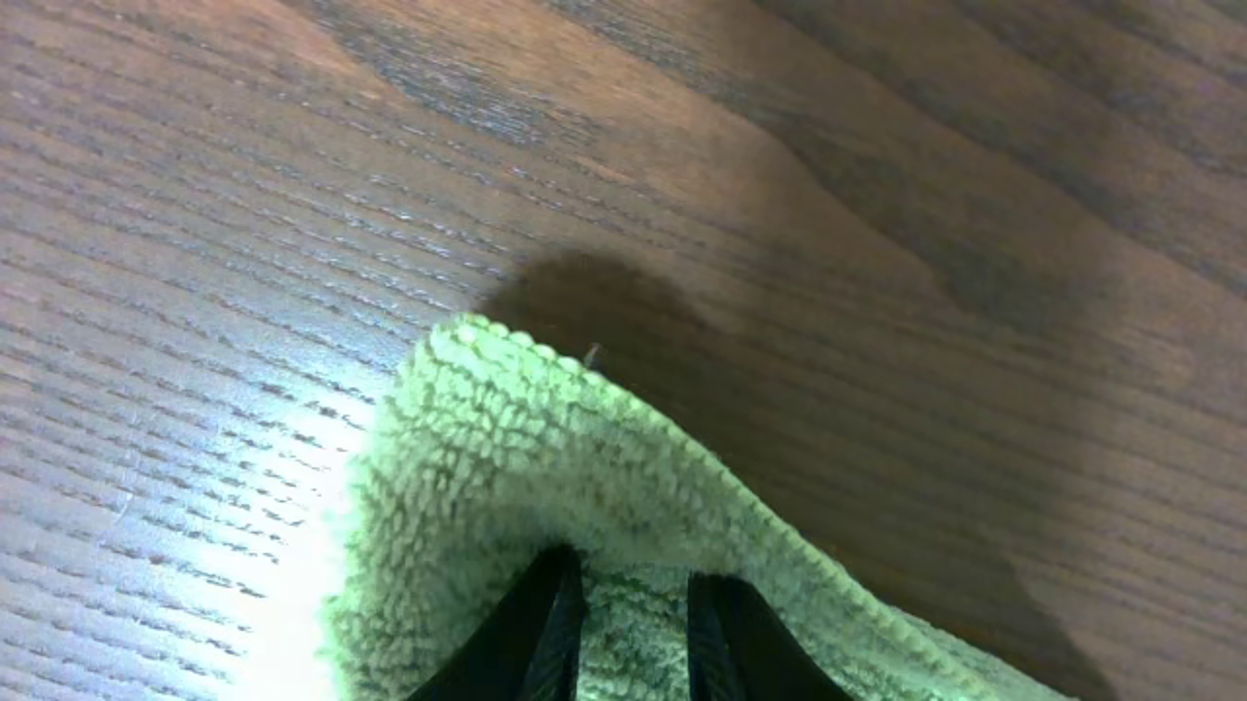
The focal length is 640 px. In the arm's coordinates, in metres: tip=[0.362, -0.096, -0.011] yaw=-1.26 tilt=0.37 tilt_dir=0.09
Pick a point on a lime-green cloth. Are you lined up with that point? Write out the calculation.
Lime-green cloth: at (517, 460)
Spot straight below the gripper: (621, 575)
Gap right in the image ≈ -0.015 m
Gap up in the image ≈ 0.018 m
Image right, in the arm's axes = (cos(yaw), sin(yaw)) = (cos(-1.26), sin(-1.26)) = (0.306, -0.952)
Image up, in the arm's axes = (-sin(yaw), cos(yaw)) = (0.952, 0.306)
Move = gap right × image right + gap up × image up = -0.015 × (0.306, -0.952) + 0.018 × (0.952, 0.306) = (0.013, 0.020) m
New position = tip + move = (0.362, -0.096) + (0.013, 0.020) = (0.375, -0.076) m
Length of the move = √(0.013² + 0.020²) = 0.024 m
Lined up (within 0.02 m)? 0.024 ≥ 0.02, so no
